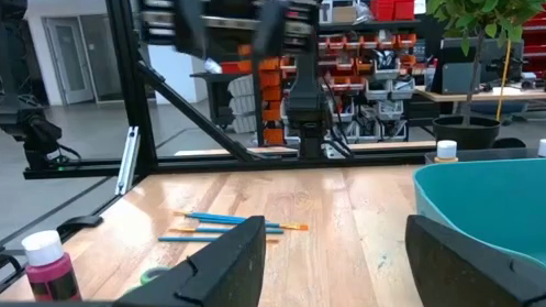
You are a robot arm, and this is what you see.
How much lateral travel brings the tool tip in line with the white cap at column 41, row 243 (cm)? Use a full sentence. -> For the fingers to line up with the white cap at column 41, row 243, the hand should shift 20.0 centimeters left.
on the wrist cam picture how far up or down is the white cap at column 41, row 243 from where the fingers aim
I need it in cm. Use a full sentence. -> Looking through the wrist camera, the vertical separation between the gripper's forward line and the white cap at column 41, row 243 is 8.6 centimeters down.
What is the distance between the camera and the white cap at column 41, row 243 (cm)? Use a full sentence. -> The range from the camera to the white cap at column 41, row 243 is 25.8 centimeters.
